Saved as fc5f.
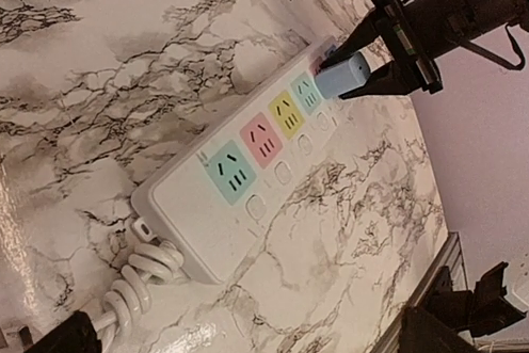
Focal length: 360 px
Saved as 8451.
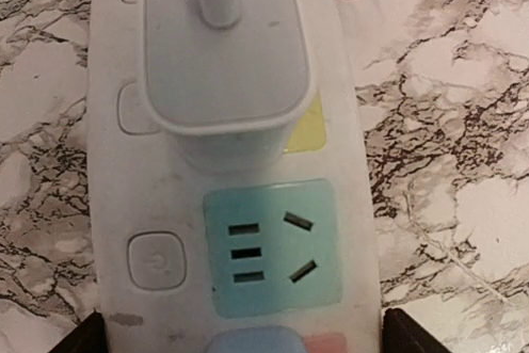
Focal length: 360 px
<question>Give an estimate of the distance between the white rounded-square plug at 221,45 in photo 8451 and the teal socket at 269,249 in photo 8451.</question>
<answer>Looks like 2.1 inches.</answer>
